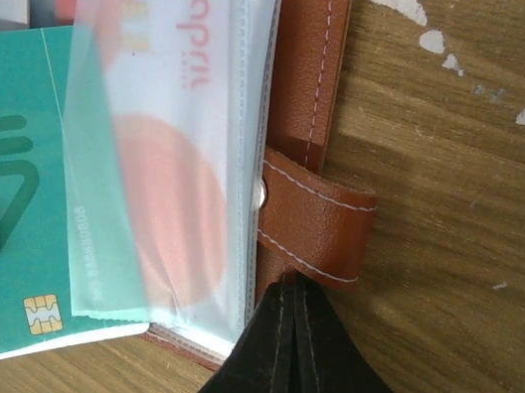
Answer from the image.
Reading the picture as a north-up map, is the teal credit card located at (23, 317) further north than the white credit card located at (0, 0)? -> No.
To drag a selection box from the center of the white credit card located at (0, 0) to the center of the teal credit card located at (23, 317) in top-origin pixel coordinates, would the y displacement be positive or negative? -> Positive.
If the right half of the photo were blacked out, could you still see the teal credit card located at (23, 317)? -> Yes.
